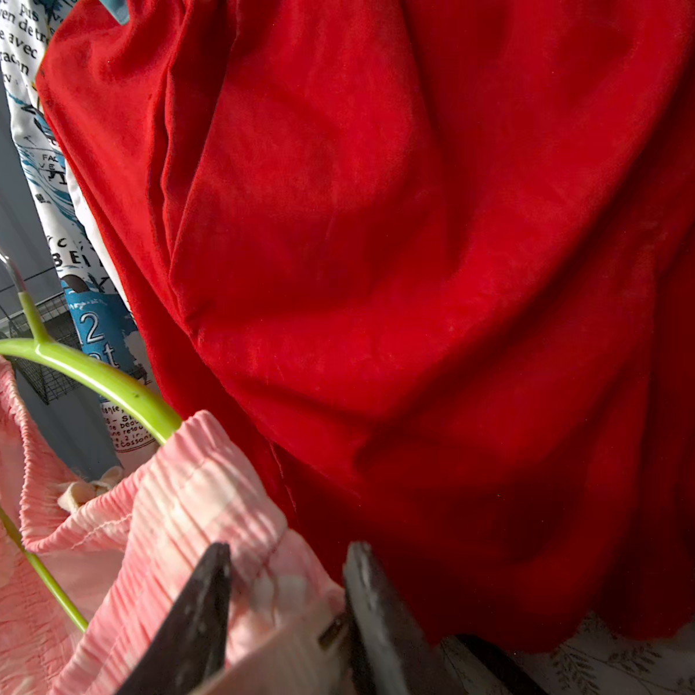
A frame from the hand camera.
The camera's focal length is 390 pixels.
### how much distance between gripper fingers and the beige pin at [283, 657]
roughly 0.026 m

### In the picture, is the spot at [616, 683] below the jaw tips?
yes

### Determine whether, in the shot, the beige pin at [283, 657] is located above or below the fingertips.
below

